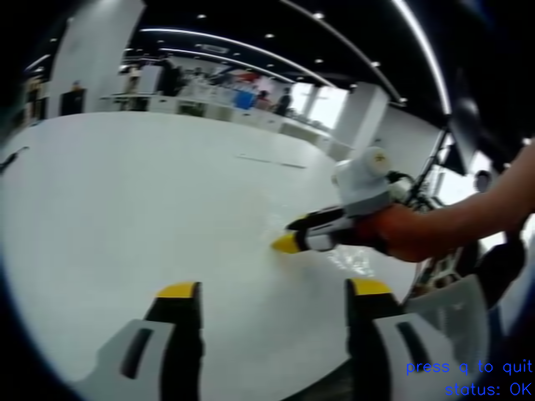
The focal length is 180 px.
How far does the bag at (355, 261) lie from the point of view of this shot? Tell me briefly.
About 317 millimetres.
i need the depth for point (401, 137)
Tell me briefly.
3704 millimetres.
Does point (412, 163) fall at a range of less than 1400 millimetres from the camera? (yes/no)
No
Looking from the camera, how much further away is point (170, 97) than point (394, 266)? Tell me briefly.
About 1210 millimetres.
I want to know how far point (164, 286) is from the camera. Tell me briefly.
Roughly 161 millimetres from the viewpoint.
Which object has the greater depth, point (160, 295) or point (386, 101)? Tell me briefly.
Point (386, 101), I'd say.
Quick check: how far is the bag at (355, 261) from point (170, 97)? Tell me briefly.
Approximately 2265 millimetres.
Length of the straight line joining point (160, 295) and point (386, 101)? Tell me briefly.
roughly 5265 millimetres
